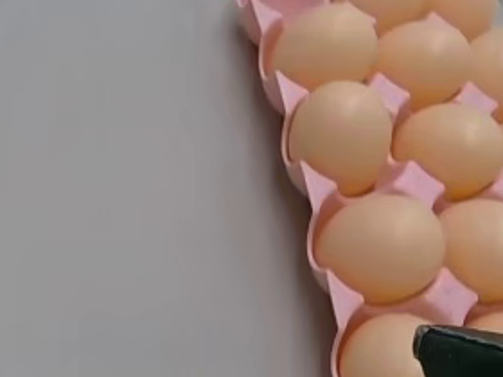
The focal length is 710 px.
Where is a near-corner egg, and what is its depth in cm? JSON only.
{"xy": [344, 124], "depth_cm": 26.2}
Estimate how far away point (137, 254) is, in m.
0.267
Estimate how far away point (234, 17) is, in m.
0.344
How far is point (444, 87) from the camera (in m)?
0.296
